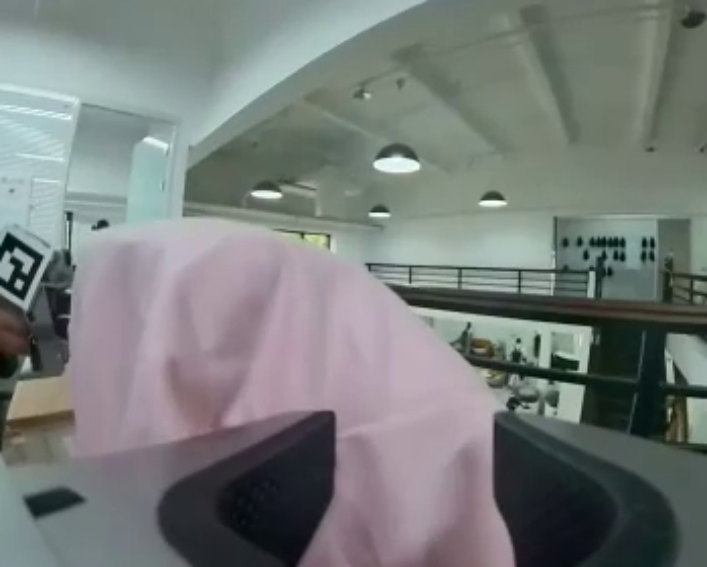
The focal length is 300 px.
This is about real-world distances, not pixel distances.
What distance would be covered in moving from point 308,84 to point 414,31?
79.5cm

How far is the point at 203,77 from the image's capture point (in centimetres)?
272.8

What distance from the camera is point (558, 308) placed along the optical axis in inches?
31.08

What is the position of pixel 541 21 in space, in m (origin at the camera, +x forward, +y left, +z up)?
(2.172, -1.894, 2.809)

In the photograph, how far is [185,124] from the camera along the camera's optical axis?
2712 mm

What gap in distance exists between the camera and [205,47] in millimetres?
2671

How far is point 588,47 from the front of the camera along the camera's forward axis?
2.355m

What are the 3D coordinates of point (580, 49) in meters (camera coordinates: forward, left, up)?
(2.432, -2.640, 2.853)

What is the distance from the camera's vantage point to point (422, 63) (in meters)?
3.405

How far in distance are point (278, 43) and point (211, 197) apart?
4705mm

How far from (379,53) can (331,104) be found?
12.206ft

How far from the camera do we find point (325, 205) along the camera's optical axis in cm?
629.8

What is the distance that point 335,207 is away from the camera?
6444mm

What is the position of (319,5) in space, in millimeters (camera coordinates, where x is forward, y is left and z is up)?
(1476, 282, 1700)

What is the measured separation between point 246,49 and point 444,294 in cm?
262.9

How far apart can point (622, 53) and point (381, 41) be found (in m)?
3.593

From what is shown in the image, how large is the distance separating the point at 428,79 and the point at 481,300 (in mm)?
4003

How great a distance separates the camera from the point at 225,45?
2.521 m
